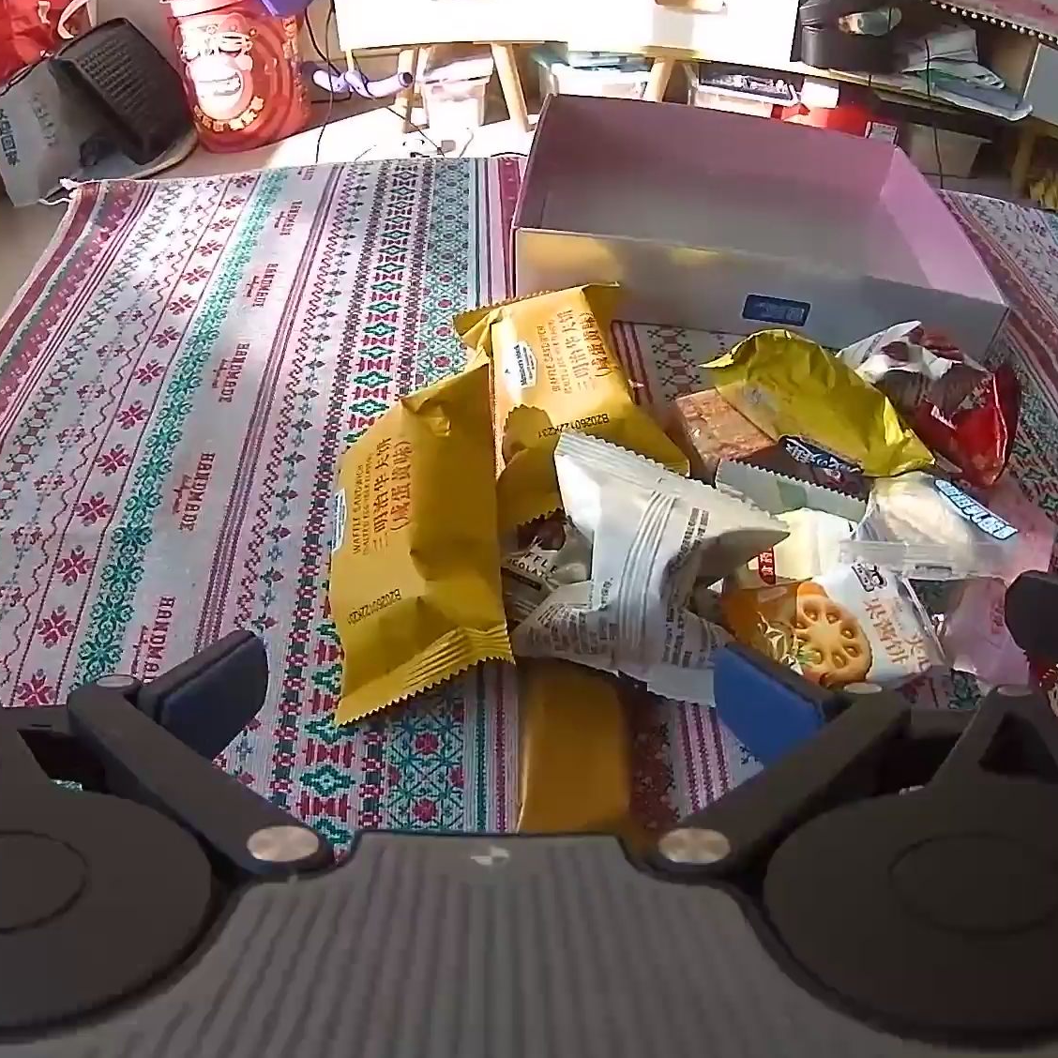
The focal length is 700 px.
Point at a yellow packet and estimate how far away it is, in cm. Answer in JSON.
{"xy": [415, 556], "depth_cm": 18.9}
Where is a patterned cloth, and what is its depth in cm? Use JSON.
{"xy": [118, 496], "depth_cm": 26.9}
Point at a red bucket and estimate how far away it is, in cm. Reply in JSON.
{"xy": [238, 52], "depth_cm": 105.2}
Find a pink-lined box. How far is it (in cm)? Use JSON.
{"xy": [723, 221], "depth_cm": 38.7}
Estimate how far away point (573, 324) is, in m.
0.260
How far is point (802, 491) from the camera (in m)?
0.233
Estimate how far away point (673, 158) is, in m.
0.427
